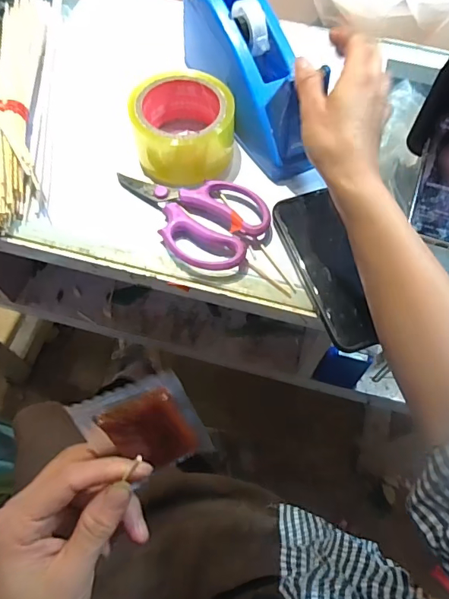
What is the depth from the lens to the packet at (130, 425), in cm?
25.2
